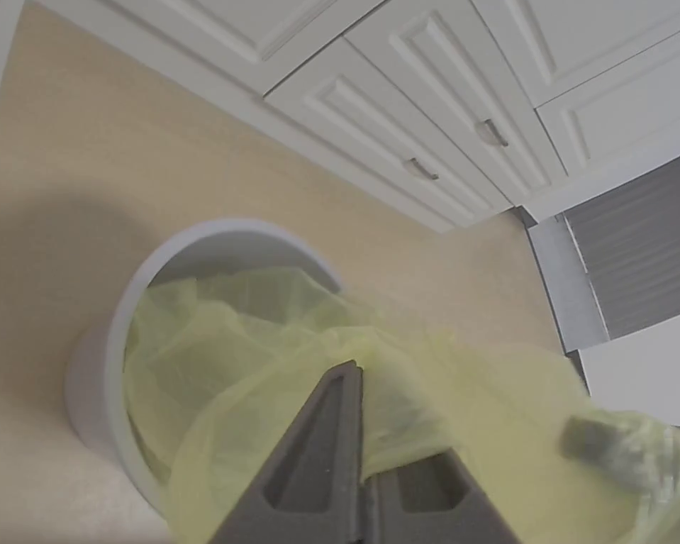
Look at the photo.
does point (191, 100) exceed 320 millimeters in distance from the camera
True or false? true
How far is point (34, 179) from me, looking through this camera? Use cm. roughly 34.3 centimeters
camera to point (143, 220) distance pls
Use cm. roughly 44.7 centimeters
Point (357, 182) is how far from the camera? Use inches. roughly 33.6 inches
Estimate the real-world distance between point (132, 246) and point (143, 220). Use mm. roughly 40 millimeters
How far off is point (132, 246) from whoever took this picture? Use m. roughly 0.427 meters
